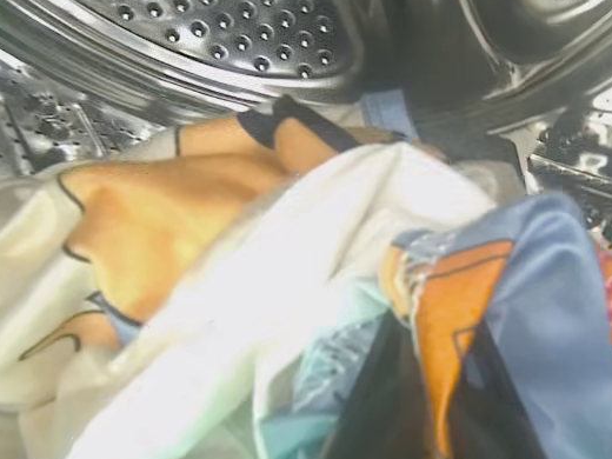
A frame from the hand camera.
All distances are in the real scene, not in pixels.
Prompt: distance between the spot at (520,0) and the spot at (537,50)?
Response: It's about 3.1 cm.

Prompt: Work out which of the spot at (570,128) and the spot at (438,104) is closer to the camera.
Response: The spot at (570,128) is closest.

Prompt: what depth is the spot at (537,50) at
Response: Roughly 32.8 cm from the viewpoint.

Prompt: Which lies at a shorter distance from the camera: the spot at (520,0) or the spot at (319,62)?
Response: The spot at (520,0) sits closer.

